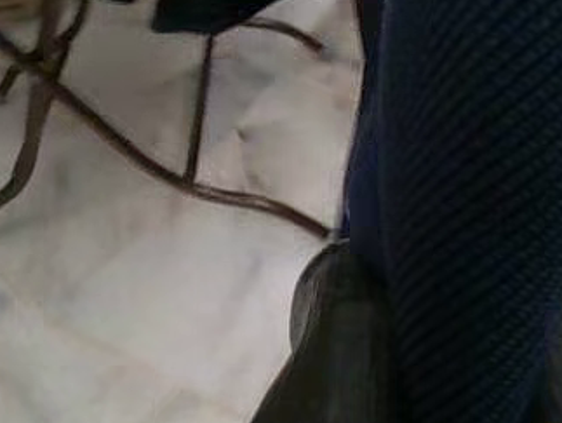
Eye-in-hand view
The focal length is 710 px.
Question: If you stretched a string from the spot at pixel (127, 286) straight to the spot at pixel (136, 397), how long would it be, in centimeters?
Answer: 17.1cm.

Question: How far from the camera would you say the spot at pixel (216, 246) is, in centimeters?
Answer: 101.7cm.

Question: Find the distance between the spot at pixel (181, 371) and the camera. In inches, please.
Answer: 35.2in.

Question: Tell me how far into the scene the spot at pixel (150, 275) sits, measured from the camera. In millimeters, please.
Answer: 999mm.

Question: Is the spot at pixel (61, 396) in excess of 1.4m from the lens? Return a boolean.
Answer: False

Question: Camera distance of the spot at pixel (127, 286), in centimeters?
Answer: 99.4cm.

